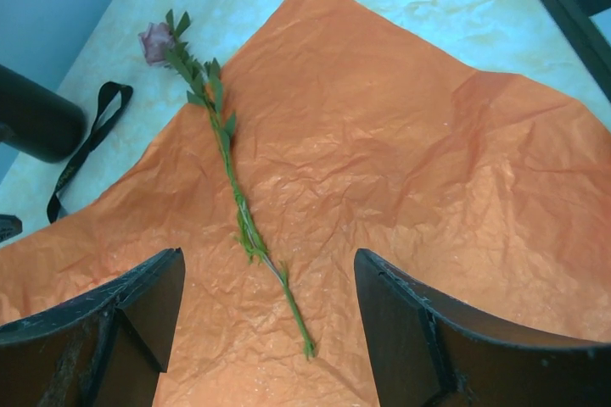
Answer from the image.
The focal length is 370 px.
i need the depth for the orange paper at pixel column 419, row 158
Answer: Looks like 32.5cm.
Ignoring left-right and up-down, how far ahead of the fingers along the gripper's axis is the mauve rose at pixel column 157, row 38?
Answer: Something like 39.9cm.
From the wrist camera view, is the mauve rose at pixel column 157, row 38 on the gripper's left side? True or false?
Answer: True.
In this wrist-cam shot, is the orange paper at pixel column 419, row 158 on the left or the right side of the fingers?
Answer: My answer: right.
